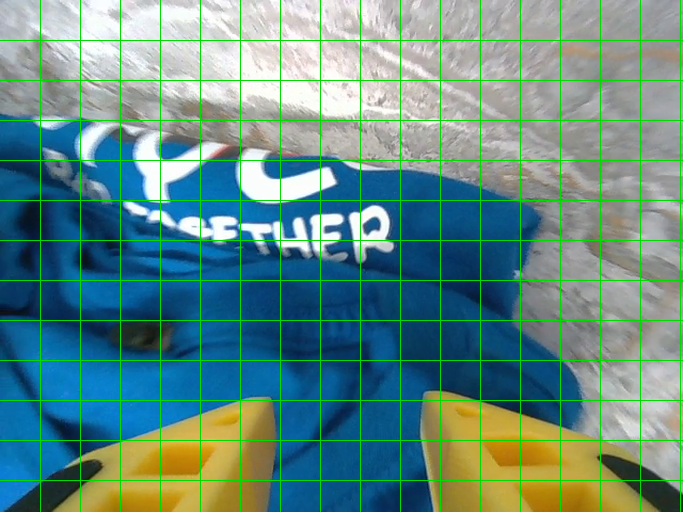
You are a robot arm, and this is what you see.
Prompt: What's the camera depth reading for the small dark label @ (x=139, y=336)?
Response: Approx. 4.9 inches.

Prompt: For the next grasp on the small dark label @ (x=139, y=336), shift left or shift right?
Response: Left.

